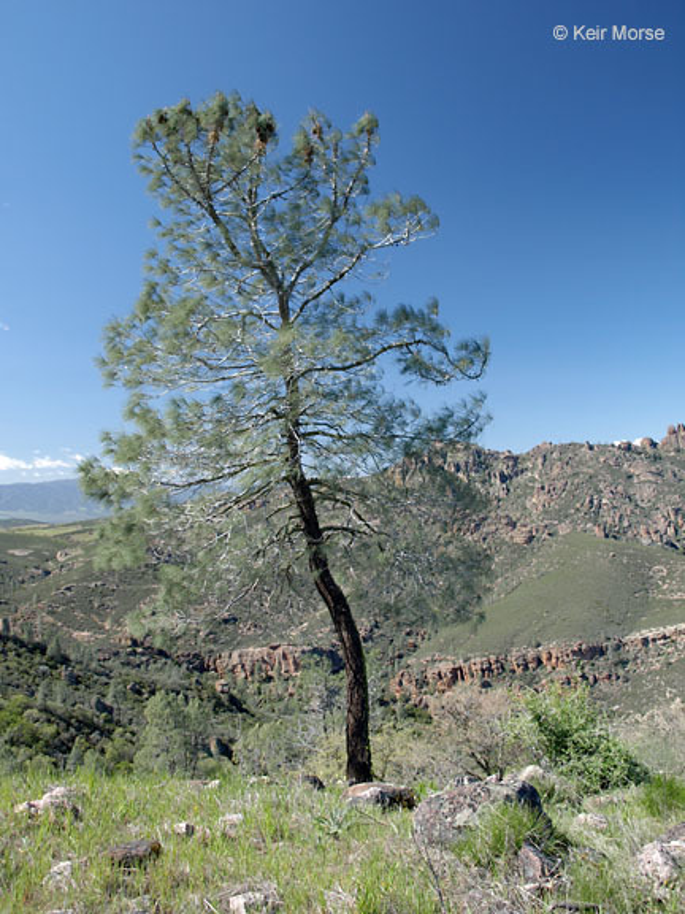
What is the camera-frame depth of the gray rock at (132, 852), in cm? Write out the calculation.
Edge pixels: (109, 859), (162, 848)
True span parallel to the image plane: about 21.3 cm
Apparent span = sqrt((162 - 109)^2 + (859 - 848)^2) = 54 px
Focal length: about 520 px
Depth = focal length * true span / apparent span = 520 * 21.3 / 54 = 205.1 cm
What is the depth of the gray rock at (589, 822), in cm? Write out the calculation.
Edge pixels: (574, 819), (608, 824)
True span parallel to the image plane: about 16.7 cm
Apparent span = sqrt((608 - 574)^2 + (824 - 819)^2) = 34 px
Depth = focal length * true span / apparent span = 520 * 16.7 / 34 = 255.4 cm
